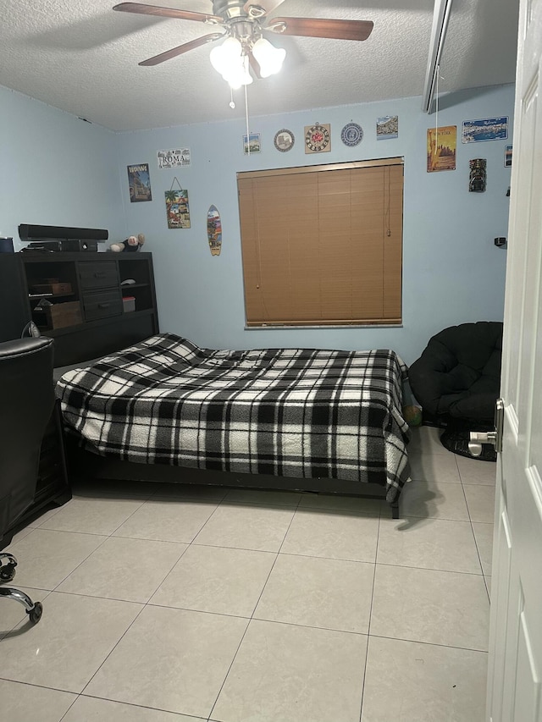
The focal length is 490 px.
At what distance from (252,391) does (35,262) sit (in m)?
1.67

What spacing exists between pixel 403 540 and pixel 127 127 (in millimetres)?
3841

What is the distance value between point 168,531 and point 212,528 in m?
0.23

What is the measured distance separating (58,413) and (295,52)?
248 cm

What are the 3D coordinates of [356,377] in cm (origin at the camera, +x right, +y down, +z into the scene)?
(56, 10, 319)

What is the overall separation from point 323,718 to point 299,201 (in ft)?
11.5

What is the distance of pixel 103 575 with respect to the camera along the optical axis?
2.21 m

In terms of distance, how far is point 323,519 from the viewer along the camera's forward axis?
8.60 ft

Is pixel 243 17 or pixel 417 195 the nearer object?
pixel 243 17

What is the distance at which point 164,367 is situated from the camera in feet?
11.8

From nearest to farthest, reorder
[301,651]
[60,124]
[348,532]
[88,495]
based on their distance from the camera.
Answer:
[301,651]
[348,532]
[88,495]
[60,124]

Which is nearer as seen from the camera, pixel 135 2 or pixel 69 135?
pixel 135 2

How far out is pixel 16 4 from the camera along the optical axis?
2.18m

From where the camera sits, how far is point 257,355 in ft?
13.4

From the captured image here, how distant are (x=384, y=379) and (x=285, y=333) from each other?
142 cm

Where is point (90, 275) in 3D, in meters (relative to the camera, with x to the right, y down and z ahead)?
(-1.27, -0.60, 3.45)

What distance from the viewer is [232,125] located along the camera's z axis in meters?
4.07

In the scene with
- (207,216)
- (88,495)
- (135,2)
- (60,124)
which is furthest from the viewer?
(207,216)

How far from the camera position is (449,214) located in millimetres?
3816

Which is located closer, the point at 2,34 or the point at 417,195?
the point at 2,34

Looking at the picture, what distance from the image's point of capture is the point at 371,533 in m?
2.46

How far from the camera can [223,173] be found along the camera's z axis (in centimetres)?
416

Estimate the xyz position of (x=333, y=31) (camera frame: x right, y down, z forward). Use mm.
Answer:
(265, -1404, 2092)
